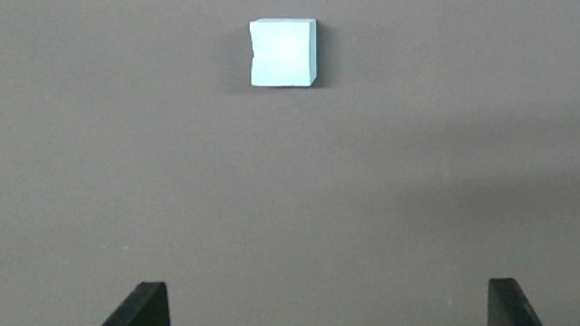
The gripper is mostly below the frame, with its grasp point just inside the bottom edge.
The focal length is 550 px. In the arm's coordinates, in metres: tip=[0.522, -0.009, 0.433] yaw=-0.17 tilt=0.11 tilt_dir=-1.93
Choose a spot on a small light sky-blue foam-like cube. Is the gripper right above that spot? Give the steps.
Small light sky-blue foam-like cube: at (284, 43)
Where the gripper would land: (364, 87)
Offset right in the picture ~ -0.076 m
Offset up in the picture ~ 0.054 m
Picture right, in the arm's axes = (cos(yaw), sin(yaw)) = (cos(-0.17), sin(-0.17)) = (0.986, -0.169)
Picture up, in the arm's axes = (-sin(yaw), cos(yaw)) = (0.169, 0.986)
Move = offset right * picture right + offset up * picture up = -0.076 * (0.986, -0.169) + 0.054 * (0.169, 0.986) = (-0.066, 0.066) m
Goal = tip + move = (0.522, -0.009) + (-0.066, 0.066) = (0.456, 0.057) m
Length of the move = sqrt((-0.066)**2 + 0.066**2) = 0.093 m
Lined up (within 0.02 m)? 0.093 >= 0.02, so no
